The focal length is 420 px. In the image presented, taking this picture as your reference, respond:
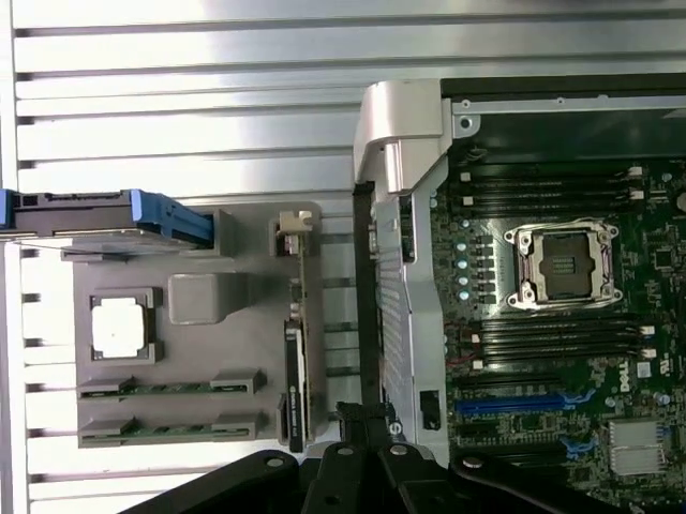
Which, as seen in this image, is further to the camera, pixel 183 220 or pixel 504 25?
pixel 504 25

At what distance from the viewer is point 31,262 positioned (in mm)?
373

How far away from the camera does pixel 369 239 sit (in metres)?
0.36

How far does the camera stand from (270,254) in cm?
33.6

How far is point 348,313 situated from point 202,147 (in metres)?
0.20

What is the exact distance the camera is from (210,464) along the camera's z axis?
14.57 inches

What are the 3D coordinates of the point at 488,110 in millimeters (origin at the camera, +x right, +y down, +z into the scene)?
(76, -78, 217)

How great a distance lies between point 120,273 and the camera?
36.6 centimetres

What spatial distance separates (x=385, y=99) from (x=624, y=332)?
0.30 meters

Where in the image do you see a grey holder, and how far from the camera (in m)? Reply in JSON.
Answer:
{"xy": [252, 353], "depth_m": 0.367}

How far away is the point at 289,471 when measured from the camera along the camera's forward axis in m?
0.10

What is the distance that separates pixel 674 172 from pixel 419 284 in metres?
0.31

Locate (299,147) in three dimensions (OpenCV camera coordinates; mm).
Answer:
(-39, -105, 384)

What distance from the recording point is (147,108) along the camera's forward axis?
0.38m

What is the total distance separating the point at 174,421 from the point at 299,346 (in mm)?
156

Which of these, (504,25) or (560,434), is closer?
(560,434)

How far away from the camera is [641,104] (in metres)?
0.22
